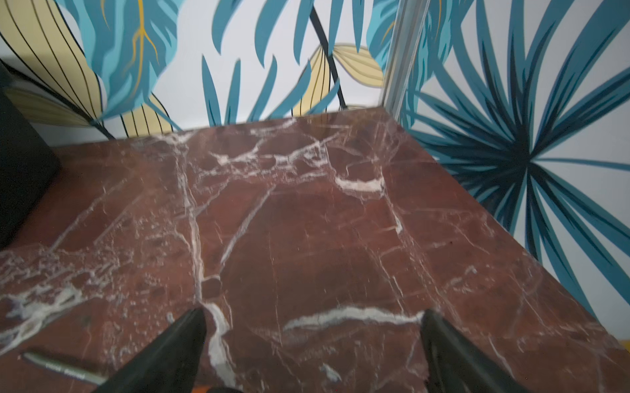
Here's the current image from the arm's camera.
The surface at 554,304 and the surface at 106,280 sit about 0.401 m from each other.
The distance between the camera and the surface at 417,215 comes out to 0.264 m.
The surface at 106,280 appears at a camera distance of 0.202 m.
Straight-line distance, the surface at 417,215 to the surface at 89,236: 0.362 m.
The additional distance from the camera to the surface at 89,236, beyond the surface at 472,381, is 0.164 m.
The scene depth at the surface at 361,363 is 0.168 m.
